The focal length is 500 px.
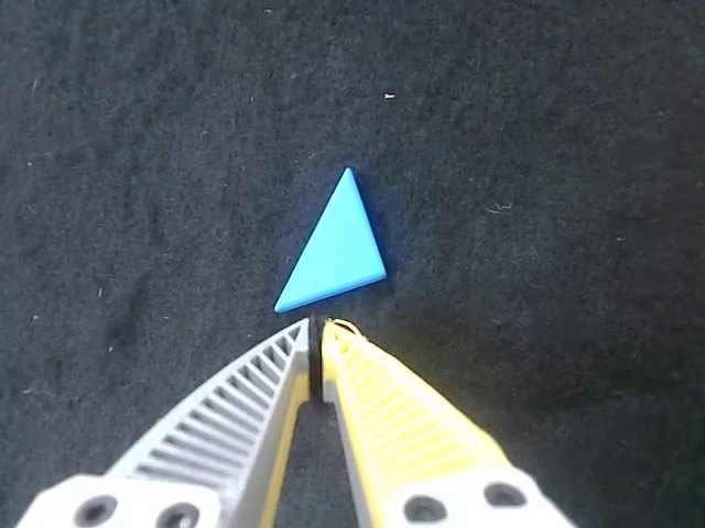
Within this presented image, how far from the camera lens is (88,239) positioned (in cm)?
16.6

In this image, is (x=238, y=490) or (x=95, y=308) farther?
(x=95, y=308)

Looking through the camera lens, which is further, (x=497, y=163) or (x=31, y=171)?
(x=31, y=171)

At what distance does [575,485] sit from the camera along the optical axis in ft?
0.420

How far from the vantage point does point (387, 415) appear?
97mm

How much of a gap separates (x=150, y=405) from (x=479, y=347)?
0.099m

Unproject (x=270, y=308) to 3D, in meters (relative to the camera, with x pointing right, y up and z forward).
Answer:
(-0.021, -0.015, 0.150)

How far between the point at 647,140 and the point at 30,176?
196 millimetres

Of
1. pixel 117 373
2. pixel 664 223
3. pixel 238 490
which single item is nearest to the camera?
pixel 238 490

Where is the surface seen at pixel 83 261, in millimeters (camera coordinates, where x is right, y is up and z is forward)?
(-84, -1, 165)

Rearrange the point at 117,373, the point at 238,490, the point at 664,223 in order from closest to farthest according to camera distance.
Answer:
the point at 238,490 → the point at 664,223 → the point at 117,373

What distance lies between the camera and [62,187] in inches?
6.75

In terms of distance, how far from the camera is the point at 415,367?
140mm

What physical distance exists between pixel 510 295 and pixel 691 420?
53 mm

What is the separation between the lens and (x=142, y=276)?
160 mm

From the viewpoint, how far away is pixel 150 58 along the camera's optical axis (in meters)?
0.174

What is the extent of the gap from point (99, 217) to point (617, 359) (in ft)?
0.527

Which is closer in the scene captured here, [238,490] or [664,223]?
[238,490]

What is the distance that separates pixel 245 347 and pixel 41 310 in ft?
0.236

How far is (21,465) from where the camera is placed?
6.19 inches

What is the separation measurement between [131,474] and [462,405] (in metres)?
0.087

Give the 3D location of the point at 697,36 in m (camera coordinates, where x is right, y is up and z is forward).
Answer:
(0.102, 0.063, 0.142)

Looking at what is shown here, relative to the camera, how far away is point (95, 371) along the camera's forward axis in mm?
157
